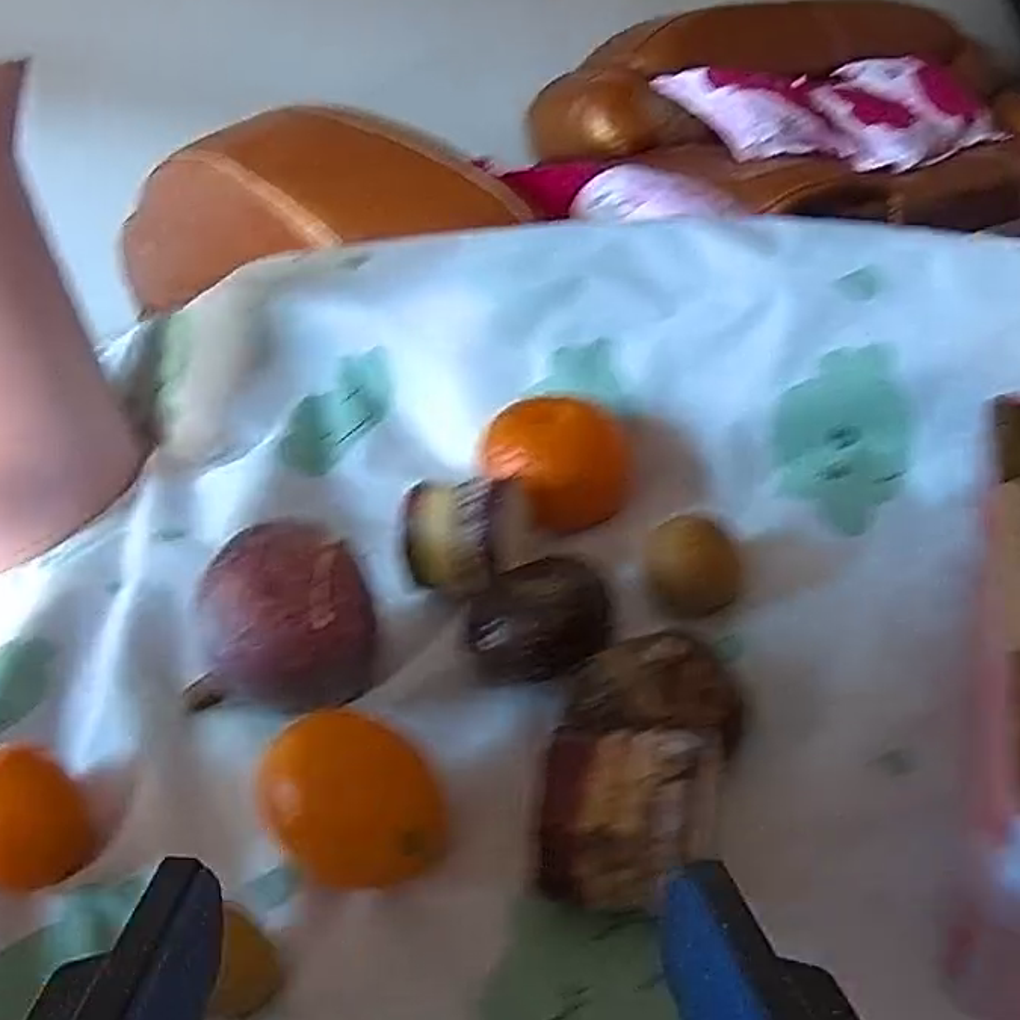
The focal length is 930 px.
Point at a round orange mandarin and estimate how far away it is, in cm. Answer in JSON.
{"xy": [349, 798], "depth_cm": 17.9}
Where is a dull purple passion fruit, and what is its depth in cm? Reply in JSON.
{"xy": [287, 611], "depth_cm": 21.4}
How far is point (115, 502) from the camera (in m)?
0.385
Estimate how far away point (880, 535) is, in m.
0.246
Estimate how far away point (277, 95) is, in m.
2.081
